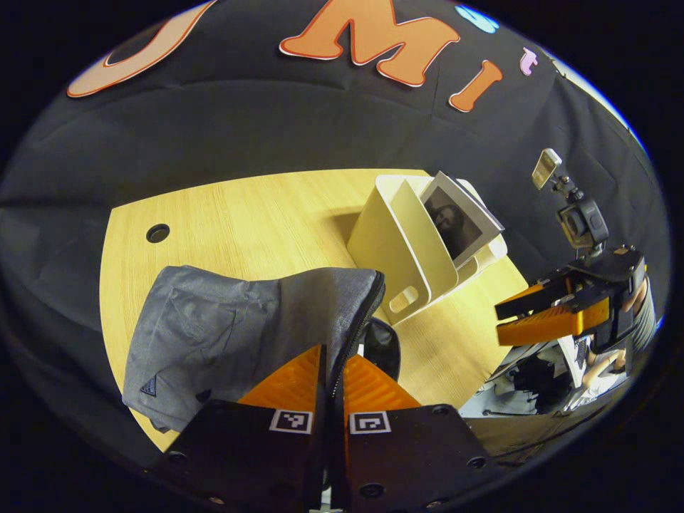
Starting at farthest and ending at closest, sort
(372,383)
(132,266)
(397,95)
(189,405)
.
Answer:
(397,95) → (132,266) → (189,405) → (372,383)

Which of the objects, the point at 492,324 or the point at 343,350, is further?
the point at 492,324

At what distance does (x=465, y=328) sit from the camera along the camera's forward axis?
1.536 feet

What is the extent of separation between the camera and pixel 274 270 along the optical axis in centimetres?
41.8

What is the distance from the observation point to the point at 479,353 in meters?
0.432

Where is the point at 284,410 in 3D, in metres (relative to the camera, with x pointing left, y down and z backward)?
(0.020, 0.064, -0.064)

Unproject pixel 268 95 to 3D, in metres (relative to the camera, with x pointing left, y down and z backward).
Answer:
(0.139, -0.371, -0.334)

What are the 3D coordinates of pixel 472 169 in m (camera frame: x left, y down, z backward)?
(-0.686, -0.517, -0.975)

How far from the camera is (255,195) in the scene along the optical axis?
0.534 meters

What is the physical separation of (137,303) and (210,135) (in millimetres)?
416

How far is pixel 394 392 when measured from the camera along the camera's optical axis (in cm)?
8.4

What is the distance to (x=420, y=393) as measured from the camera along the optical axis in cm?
34.2

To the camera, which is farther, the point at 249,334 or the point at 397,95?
the point at 397,95

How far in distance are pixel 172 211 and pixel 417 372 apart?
2.207 feet

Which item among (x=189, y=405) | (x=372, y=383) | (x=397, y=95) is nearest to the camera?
(x=372, y=383)

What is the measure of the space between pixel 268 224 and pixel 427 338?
1.452 feet

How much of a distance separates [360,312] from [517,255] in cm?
136.3

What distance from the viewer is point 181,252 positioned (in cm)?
37.9

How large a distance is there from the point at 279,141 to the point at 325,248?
325 mm

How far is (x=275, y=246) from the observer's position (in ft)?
1.487

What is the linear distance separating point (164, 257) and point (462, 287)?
71.2 centimetres

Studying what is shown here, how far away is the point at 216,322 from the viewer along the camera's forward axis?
0.298m

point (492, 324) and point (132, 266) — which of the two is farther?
point (492, 324)
